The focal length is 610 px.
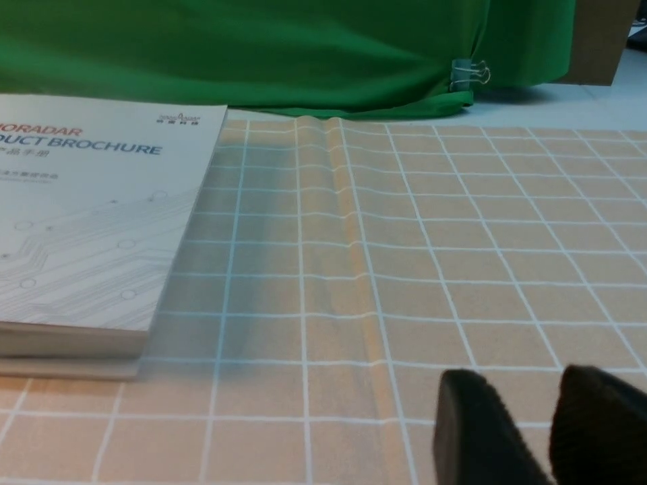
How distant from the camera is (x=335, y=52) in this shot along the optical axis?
0.57 metres

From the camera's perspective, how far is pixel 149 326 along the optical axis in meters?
0.27

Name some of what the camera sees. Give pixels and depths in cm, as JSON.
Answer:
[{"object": "brochure", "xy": [37, 215], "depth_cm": 34.2}]

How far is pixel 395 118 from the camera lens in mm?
590

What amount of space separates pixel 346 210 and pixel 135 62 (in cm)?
27.0

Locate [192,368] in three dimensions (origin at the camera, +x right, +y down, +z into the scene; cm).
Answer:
(-6.6, 6.3, 30.4)

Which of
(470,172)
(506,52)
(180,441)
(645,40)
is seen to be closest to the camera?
(180,441)

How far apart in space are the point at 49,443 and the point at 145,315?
0.07 meters

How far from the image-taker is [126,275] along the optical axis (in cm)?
29.7

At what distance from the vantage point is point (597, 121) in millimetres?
588

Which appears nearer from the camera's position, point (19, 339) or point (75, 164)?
point (19, 339)

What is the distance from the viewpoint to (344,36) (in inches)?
22.36

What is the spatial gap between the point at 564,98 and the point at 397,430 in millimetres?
475

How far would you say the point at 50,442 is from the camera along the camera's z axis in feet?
0.86

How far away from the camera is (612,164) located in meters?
0.51

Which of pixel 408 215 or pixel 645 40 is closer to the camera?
pixel 408 215

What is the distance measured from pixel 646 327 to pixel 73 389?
0.991 ft

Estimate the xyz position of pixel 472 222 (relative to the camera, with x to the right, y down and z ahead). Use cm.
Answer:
(10.4, -1.4, 43.2)
